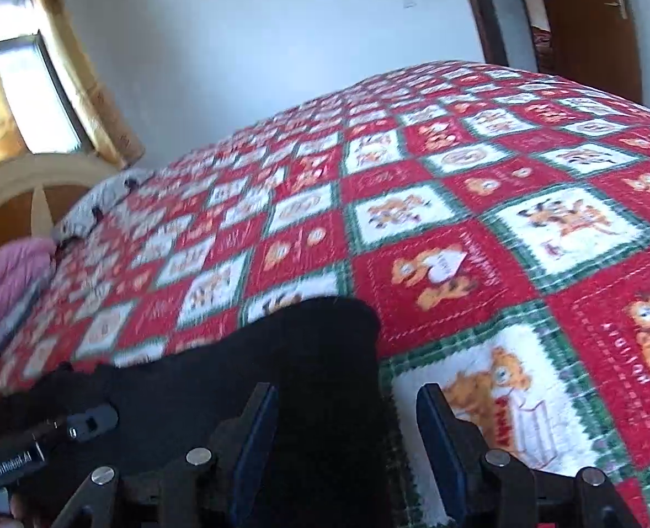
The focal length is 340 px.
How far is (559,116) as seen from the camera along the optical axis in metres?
0.38

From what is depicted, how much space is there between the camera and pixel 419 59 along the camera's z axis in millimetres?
2015

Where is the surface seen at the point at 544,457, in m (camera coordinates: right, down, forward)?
(0.079, 0.068, 0.088)

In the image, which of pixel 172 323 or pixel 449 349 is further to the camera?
pixel 172 323

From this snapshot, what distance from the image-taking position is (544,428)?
3.79 inches

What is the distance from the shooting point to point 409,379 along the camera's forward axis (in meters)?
0.15

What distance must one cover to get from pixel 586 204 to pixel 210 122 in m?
2.50

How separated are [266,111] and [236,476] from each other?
8.074 feet

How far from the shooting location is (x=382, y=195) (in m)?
0.32

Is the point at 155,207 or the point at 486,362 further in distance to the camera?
the point at 155,207

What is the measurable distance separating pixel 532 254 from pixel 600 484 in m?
0.14

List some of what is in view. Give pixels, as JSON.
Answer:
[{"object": "pants", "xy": [320, 364]}]

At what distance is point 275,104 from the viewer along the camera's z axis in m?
2.19

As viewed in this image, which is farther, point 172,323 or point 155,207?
point 155,207

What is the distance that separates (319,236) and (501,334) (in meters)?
0.19

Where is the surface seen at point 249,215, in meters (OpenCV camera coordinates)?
(-0.104, -0.067, 0.454)

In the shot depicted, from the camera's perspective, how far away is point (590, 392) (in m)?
0.09

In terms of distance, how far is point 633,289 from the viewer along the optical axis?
11.1cm
